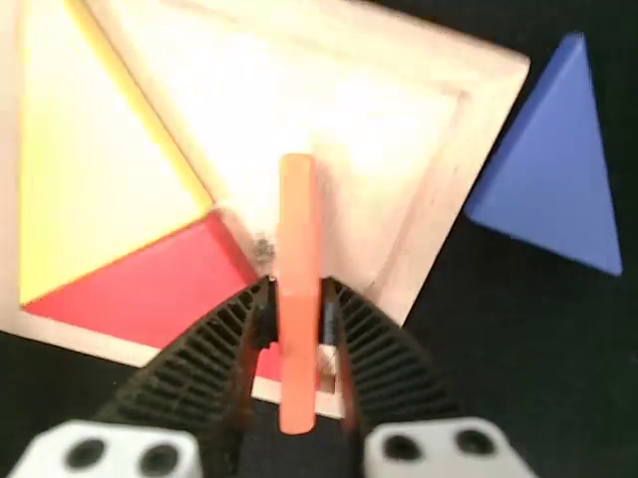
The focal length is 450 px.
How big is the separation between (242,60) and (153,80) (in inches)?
0.93

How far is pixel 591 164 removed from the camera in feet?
0.36

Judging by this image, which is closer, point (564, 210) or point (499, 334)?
point (564, 210)

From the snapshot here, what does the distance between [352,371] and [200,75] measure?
0.262 ft

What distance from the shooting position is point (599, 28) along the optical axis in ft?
0.35

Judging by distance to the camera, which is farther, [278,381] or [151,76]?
[278,381]

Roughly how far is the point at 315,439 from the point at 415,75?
0.447ft

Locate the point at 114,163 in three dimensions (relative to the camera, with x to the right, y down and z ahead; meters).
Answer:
(-0.054, -0.019, 0.124)

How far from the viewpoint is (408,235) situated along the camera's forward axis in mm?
128

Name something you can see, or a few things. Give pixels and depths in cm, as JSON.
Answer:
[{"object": "large red triangle", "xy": [151, 289], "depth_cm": 13.9}, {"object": "dark blue triangle", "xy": [548, 169], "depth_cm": 11.2}, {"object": "large yellow triangle", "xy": [101, 190], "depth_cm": 12.8}, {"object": "square wooden tray", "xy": [474, 130], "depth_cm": 11.2}]

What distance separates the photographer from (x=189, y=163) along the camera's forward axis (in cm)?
12.5

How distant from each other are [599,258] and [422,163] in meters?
0.05

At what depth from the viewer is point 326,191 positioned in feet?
0.42

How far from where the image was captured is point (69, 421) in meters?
0.18

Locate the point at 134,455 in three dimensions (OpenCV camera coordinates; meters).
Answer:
(-0.028, 0.035, 0.071)

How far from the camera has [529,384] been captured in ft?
0.51

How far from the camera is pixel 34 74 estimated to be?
0.11m

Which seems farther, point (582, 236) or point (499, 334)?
point (499, 334)
